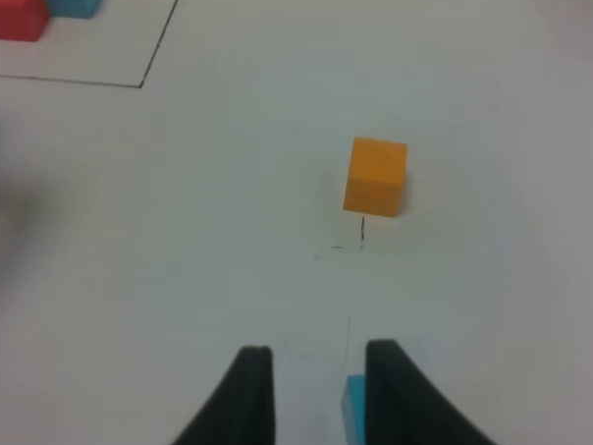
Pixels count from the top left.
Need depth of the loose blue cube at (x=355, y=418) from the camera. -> 0.325 m
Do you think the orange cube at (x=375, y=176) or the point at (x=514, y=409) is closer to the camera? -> the point at (x=514, y=409)
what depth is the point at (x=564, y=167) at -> 0.482 m
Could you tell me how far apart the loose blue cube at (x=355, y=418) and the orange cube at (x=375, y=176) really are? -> 0.172 m
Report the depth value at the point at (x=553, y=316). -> 0.398 m
